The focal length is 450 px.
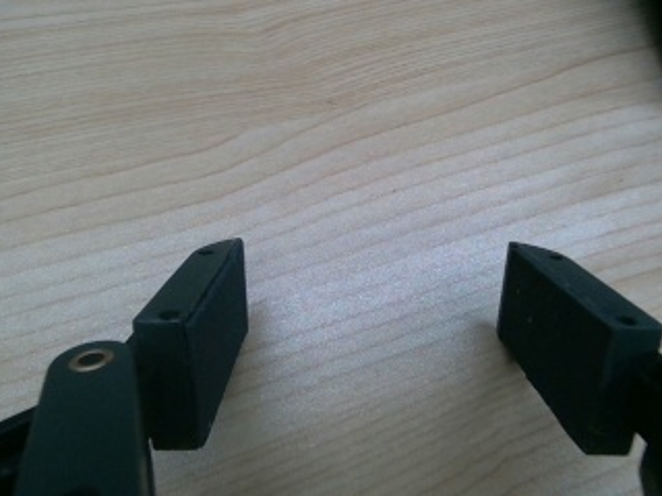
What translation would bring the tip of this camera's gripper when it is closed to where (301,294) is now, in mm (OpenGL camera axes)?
(-17, -4, -2)

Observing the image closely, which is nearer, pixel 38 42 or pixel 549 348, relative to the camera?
pixel 549 348

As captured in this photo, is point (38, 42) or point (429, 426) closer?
point (429, 426)

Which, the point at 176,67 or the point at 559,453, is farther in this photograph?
the point at 176,67

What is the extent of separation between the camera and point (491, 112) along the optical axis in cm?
14.8

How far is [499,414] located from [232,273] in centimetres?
6.8

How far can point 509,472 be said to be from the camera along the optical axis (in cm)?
9.7

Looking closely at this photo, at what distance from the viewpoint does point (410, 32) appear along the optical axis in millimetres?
167

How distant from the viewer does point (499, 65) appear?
0.16m

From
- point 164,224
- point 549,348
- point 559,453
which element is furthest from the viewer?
point 164,224

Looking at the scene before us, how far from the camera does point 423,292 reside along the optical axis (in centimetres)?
11.7

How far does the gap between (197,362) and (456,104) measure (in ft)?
0.40

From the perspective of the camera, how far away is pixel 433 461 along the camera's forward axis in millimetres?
98

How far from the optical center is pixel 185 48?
0.526 feet

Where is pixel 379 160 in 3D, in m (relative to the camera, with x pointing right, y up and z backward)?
(0.015, 0.027, -0.138)

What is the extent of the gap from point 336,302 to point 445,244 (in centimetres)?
3.5

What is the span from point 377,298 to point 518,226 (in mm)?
47

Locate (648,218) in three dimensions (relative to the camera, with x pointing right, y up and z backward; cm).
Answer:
(9.2, 0.9, -12.9)

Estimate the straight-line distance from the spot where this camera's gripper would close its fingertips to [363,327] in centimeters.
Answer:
1.2

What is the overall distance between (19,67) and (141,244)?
9.0 cm

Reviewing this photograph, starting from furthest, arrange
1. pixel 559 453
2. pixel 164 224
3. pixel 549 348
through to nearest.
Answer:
pixel 164 224 > pixel 559 453 > pixel 549 348

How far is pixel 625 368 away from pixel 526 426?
0.152 ft

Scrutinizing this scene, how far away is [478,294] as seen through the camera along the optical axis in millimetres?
117

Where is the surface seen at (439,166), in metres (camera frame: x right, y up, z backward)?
(0.033, 0.025, -0.137)

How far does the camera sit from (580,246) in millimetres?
124

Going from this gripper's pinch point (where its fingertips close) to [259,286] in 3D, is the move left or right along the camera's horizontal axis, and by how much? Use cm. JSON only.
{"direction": "left", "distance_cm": 2.8}

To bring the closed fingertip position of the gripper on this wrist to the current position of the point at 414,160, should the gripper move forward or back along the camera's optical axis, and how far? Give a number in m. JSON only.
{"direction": "forward", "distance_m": 0.025}
